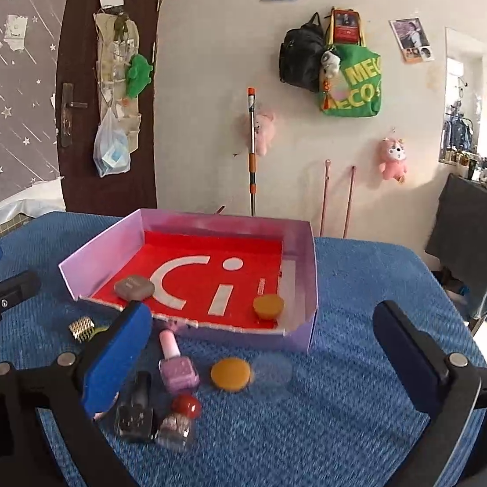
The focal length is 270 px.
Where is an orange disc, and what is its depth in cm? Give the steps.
Pixel: (268, 306)
Endpoints: (253, 307), (284, 307)
Size in the image = 284 - 253 = 31 px
Actual size ≈ 3.8 cm
Depth = focal length * actual size / size in the image = 270 * 3.8 / 31 = 33.1 cm
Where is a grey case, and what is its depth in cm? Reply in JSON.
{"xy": [134, 287], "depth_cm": 32.6}
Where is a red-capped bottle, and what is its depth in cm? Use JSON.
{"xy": [179, 421], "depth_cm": 16.4}
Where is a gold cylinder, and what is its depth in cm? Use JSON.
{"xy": [81, 329], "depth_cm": 24.3}
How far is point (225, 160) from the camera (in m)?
1.532
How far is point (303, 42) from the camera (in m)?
1.012
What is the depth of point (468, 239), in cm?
107.5
